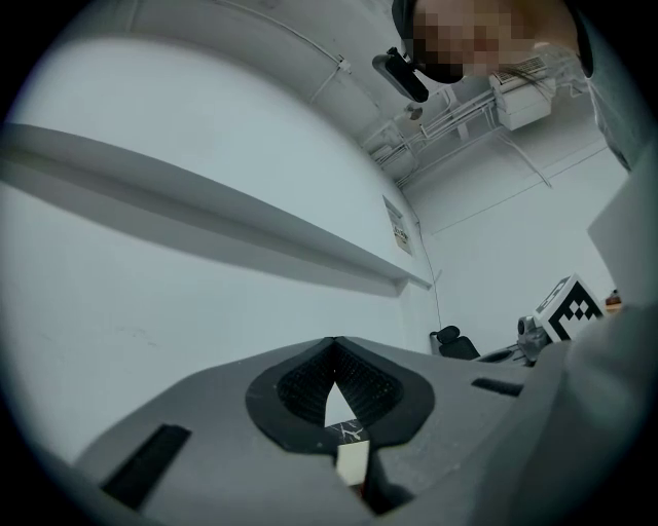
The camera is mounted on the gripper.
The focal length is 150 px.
camera range to the surface at (422, 286) (feet): 5
nearer the camera, the surface at (357, 207) or the surface at (462, 299): surface at (357, 207)
range to the surface at (438, 144) (feet): 6
Distance (the surface at (450, 156), the surface at (462, 299)) (feet): 7
the surface at (408, 165) depth estimate (feet): 6
nearer of the surface at (204, 202) and the surface at (450, 156): surface at (204, 202)
